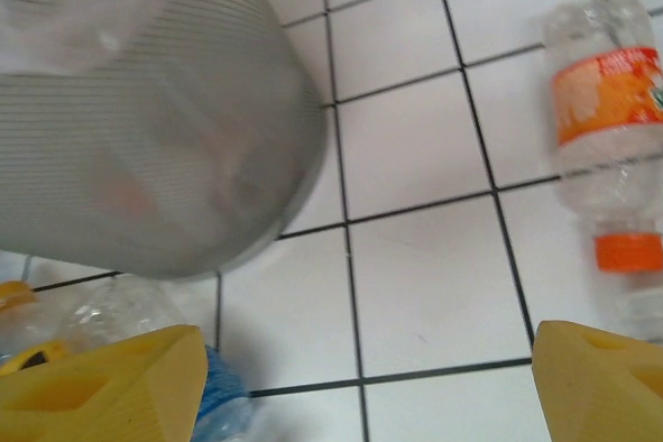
To line up the gripper with the orange-labelled bottle located at (611,134), which way, left or right, should the orange-labelled bottle located at (611,134) be moved in the camera's view? Left
Is the strip of image to the left of the orange-labelled bottle located at (611,134) wider than the strip to its right? Yes
